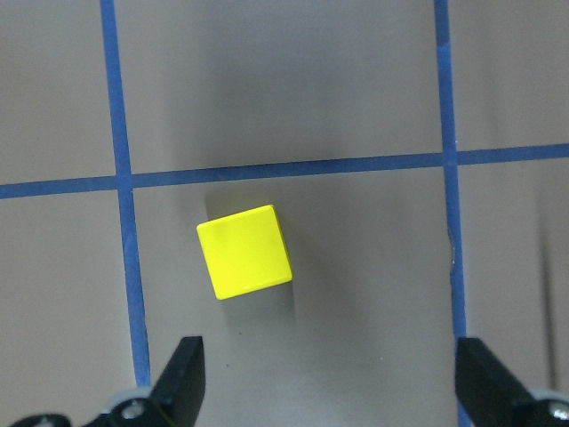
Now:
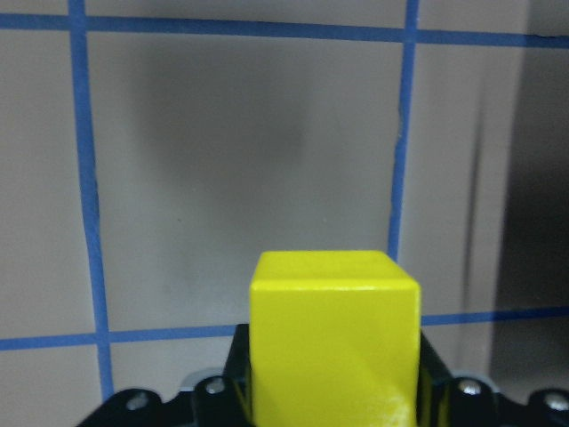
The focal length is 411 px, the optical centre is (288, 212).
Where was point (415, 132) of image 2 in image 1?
[467, 256]
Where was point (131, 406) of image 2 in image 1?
on the gripper
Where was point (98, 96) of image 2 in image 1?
[144, 246]
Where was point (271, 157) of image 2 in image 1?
[314, 292]
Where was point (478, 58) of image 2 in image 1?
[528, 173]
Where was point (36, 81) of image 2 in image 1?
[88, 237]
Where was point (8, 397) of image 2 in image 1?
out of view
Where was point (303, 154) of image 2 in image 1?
[348, 287]
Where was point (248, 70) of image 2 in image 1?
[286, 209]
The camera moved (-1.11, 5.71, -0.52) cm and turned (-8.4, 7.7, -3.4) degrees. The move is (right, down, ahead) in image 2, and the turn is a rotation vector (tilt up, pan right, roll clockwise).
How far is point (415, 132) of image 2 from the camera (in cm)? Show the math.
Match in image 1: (467, 256)
Lens distortion: small
Without the rotation = (467, 256) rotated by (8.4, -7.7, 3.4) degrees = (403, 203)
Parallax in y = 203 - 132 = 71 px
Pixels from centre = 203 - 212 = -9 px
Depth = (focal length * move down - pixels from centre * move ahead) / parallax = (411 * 5.71 - (-9) * (-0.52)) / 71 = (2346.81 - 4.68) / 71 = 2342.13 / 71 = 33.0 cm
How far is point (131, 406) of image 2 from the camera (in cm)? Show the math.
Match in image 1: it moves with the camera, so can't triangulate
Depth by eye ≈ 10.1 cm
